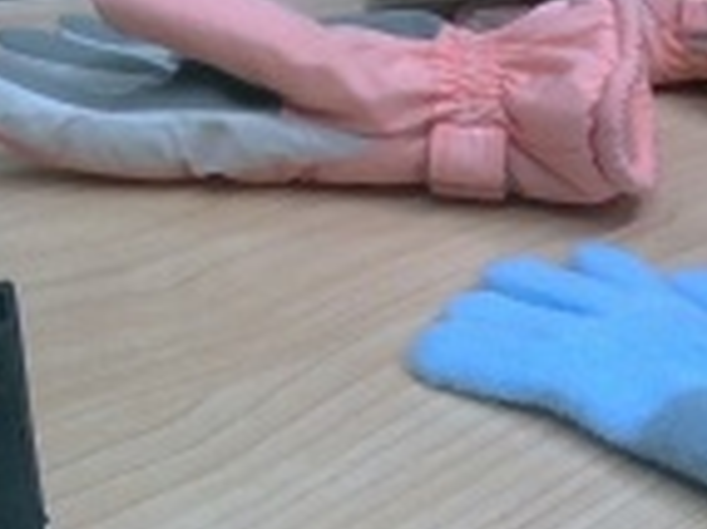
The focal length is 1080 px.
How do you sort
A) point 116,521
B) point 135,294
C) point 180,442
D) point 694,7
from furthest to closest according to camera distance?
point 694,7
point 135,294
point 180,442
point 116,521

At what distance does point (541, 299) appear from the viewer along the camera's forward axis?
0.831 ft

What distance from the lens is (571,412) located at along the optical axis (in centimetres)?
21.7

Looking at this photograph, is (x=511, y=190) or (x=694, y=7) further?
(x=694, y=7)

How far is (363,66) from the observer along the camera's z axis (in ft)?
1.00

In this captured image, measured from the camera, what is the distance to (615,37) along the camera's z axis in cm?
31.0

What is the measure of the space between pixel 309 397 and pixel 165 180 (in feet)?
0.41

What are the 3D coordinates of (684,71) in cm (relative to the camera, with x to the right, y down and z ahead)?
(12.7, -7.4, 40.1)

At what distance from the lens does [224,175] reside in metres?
0.32

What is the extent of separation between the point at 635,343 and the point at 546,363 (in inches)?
0.79

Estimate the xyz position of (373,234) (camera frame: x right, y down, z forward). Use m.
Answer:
(0.006, -0.008, 0.301)

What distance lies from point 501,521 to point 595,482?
0.02 metres

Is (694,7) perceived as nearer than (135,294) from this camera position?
No

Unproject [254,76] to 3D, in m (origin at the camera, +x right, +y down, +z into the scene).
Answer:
(-0.027, -0.053, 0.312)

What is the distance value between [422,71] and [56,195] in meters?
0.11

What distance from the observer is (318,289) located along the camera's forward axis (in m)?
0.28

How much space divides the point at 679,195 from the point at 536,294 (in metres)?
0.10

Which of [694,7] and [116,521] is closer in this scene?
[116,521]

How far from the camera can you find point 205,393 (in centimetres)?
23.4

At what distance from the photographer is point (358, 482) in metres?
0.21

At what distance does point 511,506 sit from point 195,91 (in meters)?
0.17

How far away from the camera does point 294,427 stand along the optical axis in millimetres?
222

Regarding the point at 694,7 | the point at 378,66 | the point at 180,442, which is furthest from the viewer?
the point at 694,7
